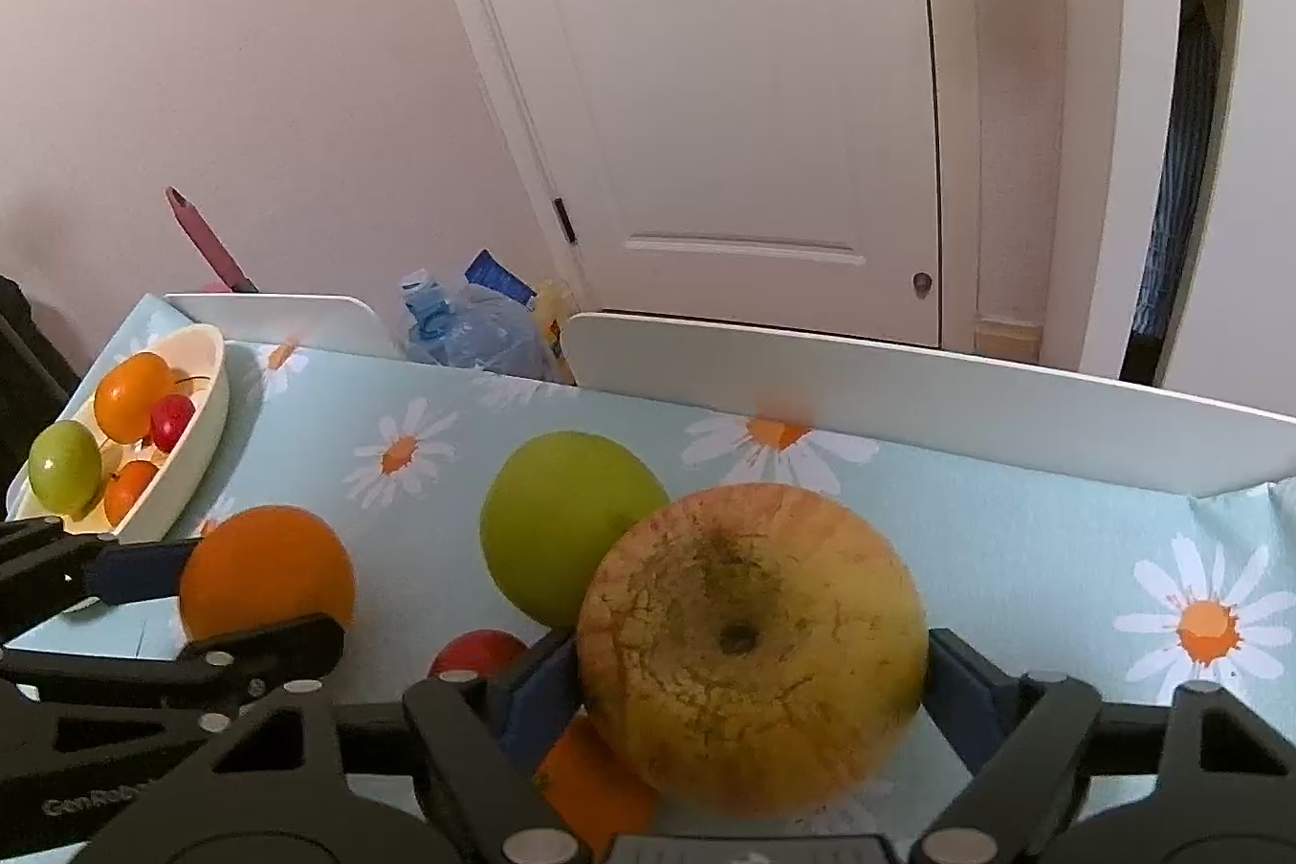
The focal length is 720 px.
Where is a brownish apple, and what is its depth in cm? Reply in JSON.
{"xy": [750, 632], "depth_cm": 11.5}
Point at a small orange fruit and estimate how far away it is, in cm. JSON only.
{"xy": [272, 563], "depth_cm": 16.9}
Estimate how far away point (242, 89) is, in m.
0.711
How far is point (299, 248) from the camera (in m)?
0.899
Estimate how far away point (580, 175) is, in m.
1.286
